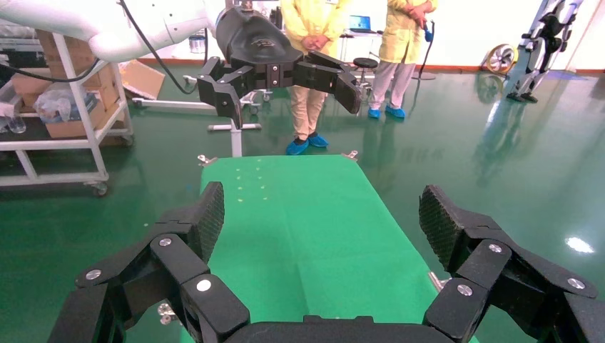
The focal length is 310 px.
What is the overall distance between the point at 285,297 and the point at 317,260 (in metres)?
0.145

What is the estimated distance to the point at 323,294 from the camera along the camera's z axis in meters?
0.759

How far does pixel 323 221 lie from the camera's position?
995 mm

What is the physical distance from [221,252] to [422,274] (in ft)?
1.813

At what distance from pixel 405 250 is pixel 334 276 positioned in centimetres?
22.7

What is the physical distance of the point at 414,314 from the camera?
0.708 meters

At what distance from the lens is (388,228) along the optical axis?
3.159ft

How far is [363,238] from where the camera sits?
0.928 m

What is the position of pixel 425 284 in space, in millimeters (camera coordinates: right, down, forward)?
(306, 275, 783)

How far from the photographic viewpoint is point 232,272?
0.826m

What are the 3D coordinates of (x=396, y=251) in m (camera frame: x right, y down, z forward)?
(0.259, 0.217, 0.876)

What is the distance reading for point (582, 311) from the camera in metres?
0.079

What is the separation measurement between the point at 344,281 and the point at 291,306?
150 millimetres

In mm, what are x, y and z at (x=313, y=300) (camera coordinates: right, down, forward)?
(22, 301, 747)

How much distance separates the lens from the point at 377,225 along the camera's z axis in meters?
0.977

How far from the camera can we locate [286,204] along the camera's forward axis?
1073 mm
